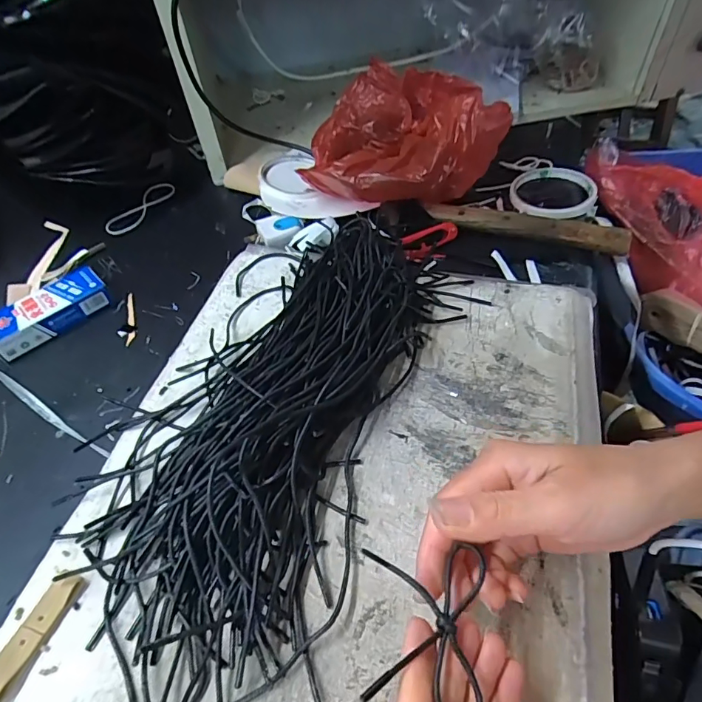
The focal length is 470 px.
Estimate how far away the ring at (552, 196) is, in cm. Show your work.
Edges: (509, 187), (598, 197)
True span ≈ 9.6 cm
Apparent span = √((598 - 509)² + (197 - 187)²) = 90 px
Distance = focal length × true span / apparent span = 470 × 9.6 / 90 = 50.1 cm
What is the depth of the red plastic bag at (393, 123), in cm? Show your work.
Edges: (317, 129), (510, 129)
True span ≈ 20.6 cm
Apparent span = 510 - 317 = 193 px
Distance = focal length × true span / apparent span = 470 × 20.6 / 193 = 50.2 cm
